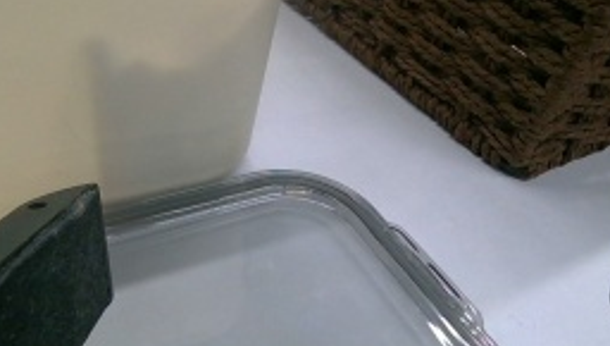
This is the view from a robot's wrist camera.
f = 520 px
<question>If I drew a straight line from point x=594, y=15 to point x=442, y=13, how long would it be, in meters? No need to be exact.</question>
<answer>about 0.06 m</answer>
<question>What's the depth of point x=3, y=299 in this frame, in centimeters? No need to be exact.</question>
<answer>about 6 cm</answer>
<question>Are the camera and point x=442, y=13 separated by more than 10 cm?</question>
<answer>yes</answer>
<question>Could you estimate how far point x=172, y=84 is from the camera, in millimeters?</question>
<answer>about 135 mm</answer>
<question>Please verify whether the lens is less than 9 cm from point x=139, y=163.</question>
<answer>no</answer>
